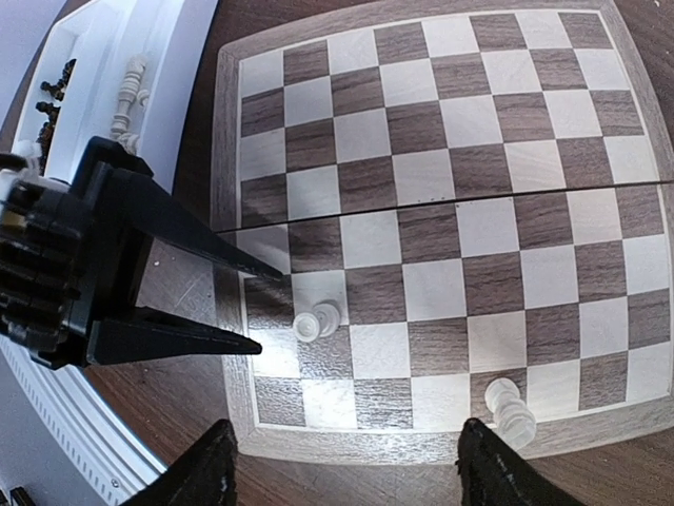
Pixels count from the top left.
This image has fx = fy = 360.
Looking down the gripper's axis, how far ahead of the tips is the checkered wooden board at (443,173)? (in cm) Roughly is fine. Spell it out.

twelve centimetres

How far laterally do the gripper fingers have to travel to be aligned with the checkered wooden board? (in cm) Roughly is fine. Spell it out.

five centimetres to the right

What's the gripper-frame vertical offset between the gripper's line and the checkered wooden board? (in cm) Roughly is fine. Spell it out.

five centimetres up

